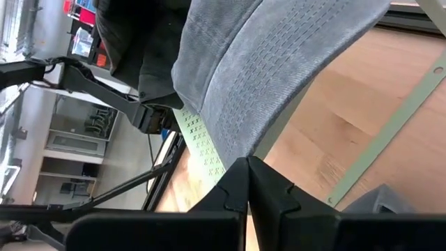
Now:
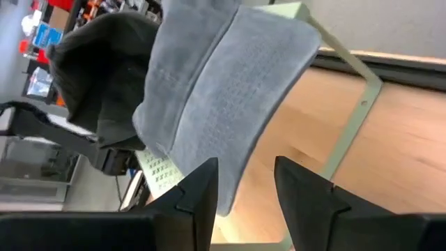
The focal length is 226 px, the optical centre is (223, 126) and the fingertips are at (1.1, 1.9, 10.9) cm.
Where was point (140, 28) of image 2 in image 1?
out of view
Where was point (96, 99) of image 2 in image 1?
[138, 53]
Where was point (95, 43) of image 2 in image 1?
out of view
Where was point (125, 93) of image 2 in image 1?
[166, 49]
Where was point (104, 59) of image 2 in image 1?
[147, 11]
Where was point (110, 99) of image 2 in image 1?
[151, 54]
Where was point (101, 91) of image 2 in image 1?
[143, 45]
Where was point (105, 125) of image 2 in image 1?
[146, 81]
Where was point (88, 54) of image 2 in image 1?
[132, 4]
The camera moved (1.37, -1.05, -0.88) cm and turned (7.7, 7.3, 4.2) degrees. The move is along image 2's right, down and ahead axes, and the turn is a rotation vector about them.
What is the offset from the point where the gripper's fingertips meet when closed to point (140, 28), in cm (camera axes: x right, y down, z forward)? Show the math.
In image 1: out of view, so can't triangulate
Depth ≈ 25.6 cm
Right of the camera ≈ -9.6 cm
Down from the camera ≈ -11.3 cm
Offset = (right, down, depth) − fingertips = (-9.6, -11.3, 25.6) − (1.1, 1.9, 10.9) = (-10.7, -13.2, 14.7) cm
If I closed now, would that point be between the fingertips? no
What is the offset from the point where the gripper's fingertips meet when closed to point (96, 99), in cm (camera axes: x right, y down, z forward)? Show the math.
In image 1: (138, 53)
Lens distortion: small
With the camera's turn undone = (138, 53) rotated by (-7.7, -7.3, -4.2) degrees = (102, 90)
Shift in y = 90 − 99 = -9 px, too small to triangulate
Depth ≈ 29.0 cm
Right of the camera ≈ -16.5 cm
Down from the camera ≈ -3.6 cm
Offset = (right, down, depth) − fingertips = (-16.5, -3.6, 29.0) − (1.1, 1.9, 10.9) = (-17.6, -5.5, 18.1) cm
If I closed now, would that point be between the fingertips? no
